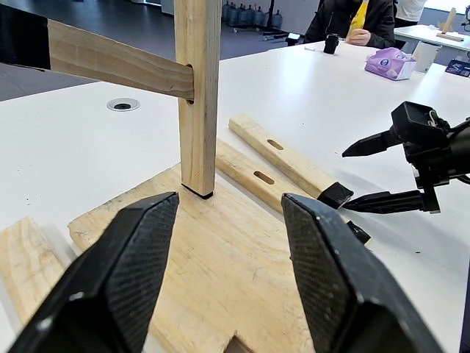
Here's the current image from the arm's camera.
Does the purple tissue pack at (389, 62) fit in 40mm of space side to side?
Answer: no
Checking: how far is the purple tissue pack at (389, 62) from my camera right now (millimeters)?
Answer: 705mm
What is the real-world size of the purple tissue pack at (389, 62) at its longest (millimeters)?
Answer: 141mm
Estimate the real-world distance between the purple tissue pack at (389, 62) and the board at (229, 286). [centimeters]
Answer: 86.8cm
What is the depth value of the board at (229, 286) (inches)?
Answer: 6.7in
